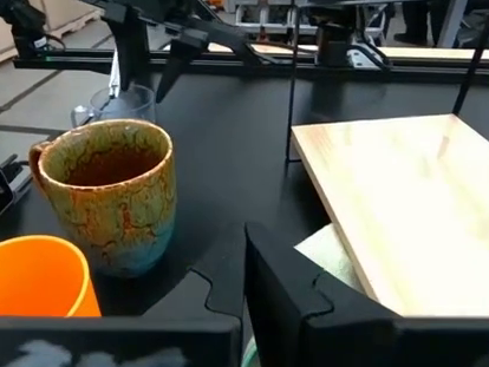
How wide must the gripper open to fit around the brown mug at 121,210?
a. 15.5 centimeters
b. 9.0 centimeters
b. 9.0 centimeters

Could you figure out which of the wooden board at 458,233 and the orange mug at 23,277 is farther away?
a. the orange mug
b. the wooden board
b. the wooden board

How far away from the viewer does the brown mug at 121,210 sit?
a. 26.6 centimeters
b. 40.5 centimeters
a. 26.6 centimeters

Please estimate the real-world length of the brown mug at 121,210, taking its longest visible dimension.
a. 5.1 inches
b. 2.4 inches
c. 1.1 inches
a. 5.1 inches

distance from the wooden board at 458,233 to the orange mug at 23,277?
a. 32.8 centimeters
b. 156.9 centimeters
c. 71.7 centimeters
a. 32.8 centimeters

